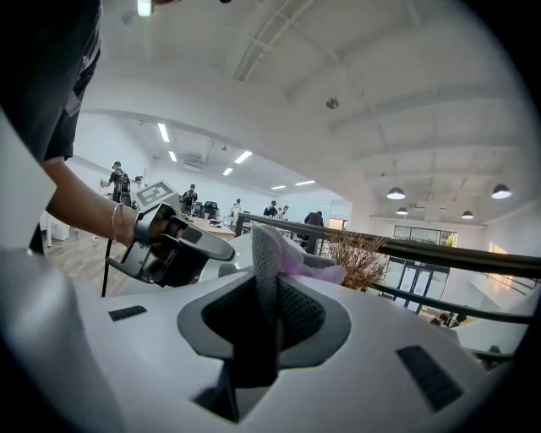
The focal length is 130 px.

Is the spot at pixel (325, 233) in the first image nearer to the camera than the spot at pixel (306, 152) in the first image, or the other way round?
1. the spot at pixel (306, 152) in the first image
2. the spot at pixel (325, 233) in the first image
2
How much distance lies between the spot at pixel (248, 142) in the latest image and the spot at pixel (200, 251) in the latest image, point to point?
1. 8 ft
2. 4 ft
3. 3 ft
1
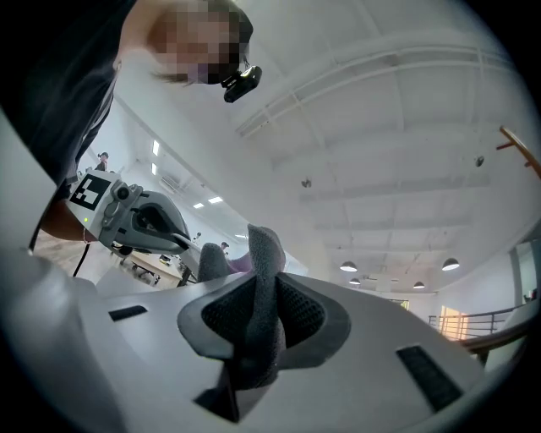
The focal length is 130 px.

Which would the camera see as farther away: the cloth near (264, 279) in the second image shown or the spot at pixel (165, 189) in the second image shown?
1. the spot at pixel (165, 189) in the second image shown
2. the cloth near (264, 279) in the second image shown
1
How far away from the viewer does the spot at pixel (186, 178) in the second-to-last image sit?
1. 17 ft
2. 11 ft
1
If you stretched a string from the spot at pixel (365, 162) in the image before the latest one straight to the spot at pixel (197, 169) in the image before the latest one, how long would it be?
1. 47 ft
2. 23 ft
2
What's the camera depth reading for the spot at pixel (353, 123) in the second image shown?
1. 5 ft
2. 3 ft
1
